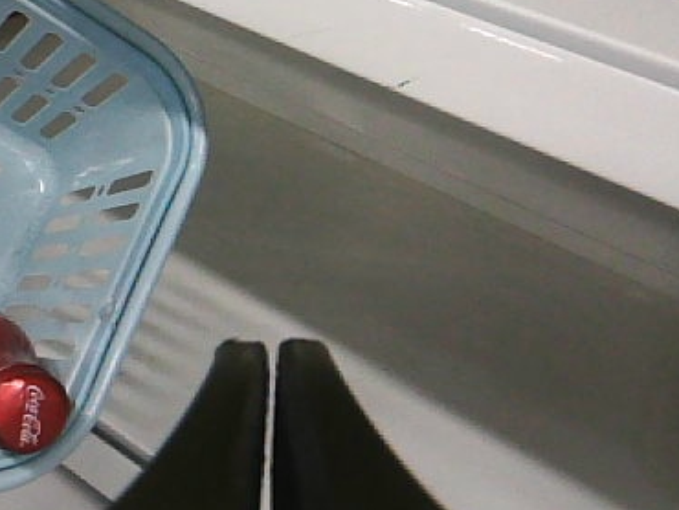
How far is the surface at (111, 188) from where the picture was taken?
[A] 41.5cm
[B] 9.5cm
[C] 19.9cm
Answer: A
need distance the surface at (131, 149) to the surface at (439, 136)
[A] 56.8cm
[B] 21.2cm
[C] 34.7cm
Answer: C
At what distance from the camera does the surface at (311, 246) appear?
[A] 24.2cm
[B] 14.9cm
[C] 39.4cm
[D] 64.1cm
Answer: D
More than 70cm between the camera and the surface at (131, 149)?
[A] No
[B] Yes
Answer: A
